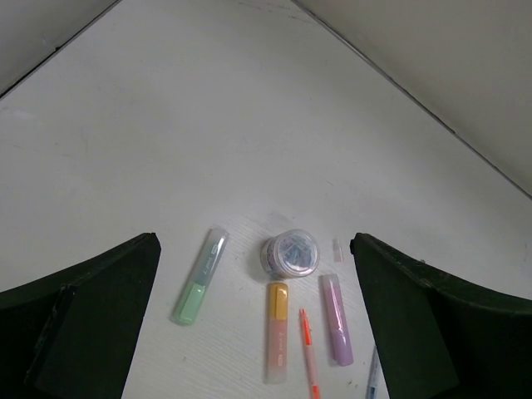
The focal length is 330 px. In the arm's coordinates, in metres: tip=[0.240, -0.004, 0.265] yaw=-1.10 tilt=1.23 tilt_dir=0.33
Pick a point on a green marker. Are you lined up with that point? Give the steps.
Green marker: at (189, 303)
Where the gripper would land if lowered vertically: (182, 283)
Offset right in the image ≈ 0.007 m
Offset up in the image ≈ -0.023 m
Image right, in the arm's axes = (cos(yaw), sin(yaw)) = (cos(-1.10), sin(-1.10)) = (0.454, -0.891)
Image up, in the arm's axes = (-sin(yaw), cos(yaw)) = (0.891, 0.454)
Move = offset right × image right + offset up × image up = 0.007 × (0.454, -0.891) + (-0.023) × (0.891, 0.454) = (-0.017, -0.017) m
Target = tip + move = (0.240, -0.004) + (-0.017, -0.017) = (0.223, -0.021) m
Length of the move = √((-0.017)² + (-0.017)²) = 0.024 m
Lined up (within 0.02 m)? 0.024 ≥ 0.02, so no
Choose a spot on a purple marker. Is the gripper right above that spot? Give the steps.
Purple marker: at (342, 351)
Where the gripper would land if lowered vertically: (182, 283)
Offset right in the image ≈ 0.208 m
Offset up in the image ≈ -0.081 m
Image right, in the arm's axes = (cos(yaw), sin(yaw)) = (cos(-1.10), sin(-1.10)) = (0.454, -0.891)
Image up, in the arm's axes = (-sin(yaw), cos(yaw)) = (0.891, 0.454)
Move = offset right × image right + offset up × image up = 0.208 × (0.454, -0.891) + (-0.081) × (0.891, 0.454) = (0.022, -0.222) m
Target = tip + move = (0.240, -0.004) + (0.022, -0.222) = (0.262, -0.226) m
Length of the move = √(0.022² + (-0.222)²) = 0.223 m
Lined up (within 0.02 m)? 0.223 ≥ 0.02, so no
